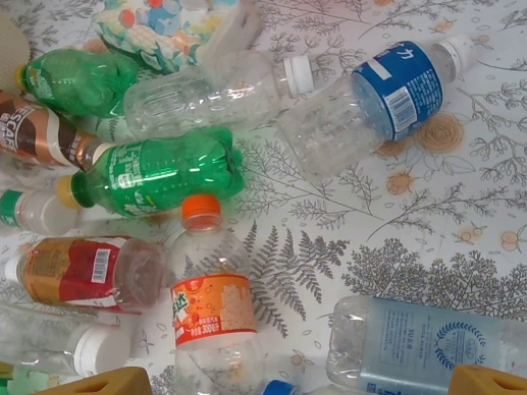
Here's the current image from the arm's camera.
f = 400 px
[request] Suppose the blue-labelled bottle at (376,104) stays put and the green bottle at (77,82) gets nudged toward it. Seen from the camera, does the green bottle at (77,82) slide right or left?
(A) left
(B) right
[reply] B
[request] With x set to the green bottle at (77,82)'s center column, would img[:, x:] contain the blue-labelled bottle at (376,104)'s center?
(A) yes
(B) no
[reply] A
